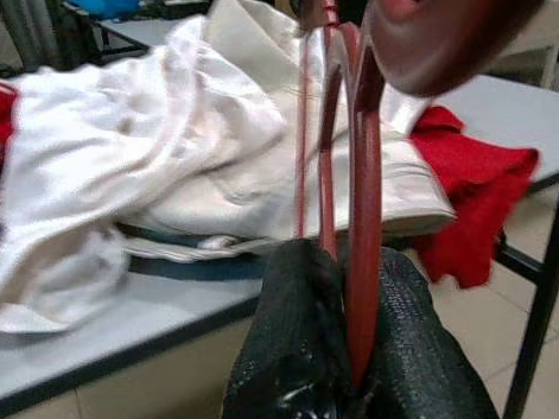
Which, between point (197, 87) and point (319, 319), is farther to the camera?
point (197, 87)

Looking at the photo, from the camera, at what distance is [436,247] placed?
1.141 ft

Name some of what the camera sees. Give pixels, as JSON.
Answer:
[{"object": "hanger", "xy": [361, 177]}]

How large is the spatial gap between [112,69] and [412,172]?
27.7 centimetres

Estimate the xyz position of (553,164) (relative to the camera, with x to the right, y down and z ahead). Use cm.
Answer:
(24.8, -4.1, 42.4)

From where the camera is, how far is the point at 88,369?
0.823ft

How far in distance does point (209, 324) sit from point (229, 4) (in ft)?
1.10

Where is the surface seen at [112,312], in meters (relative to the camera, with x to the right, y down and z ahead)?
(-0.095, 0.059, 0.277)

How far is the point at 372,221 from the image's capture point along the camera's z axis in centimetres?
6.6

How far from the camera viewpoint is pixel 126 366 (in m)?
0.26

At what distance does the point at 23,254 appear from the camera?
0.846 ft

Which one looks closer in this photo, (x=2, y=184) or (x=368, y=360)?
(x=368, y=360)

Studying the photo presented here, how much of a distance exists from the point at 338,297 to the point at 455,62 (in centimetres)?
3.7

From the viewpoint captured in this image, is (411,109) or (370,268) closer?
(370,268)

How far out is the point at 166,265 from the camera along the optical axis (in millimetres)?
313

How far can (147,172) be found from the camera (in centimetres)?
31.2

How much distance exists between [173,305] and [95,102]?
0.18 meters

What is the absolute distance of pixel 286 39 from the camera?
491 mm
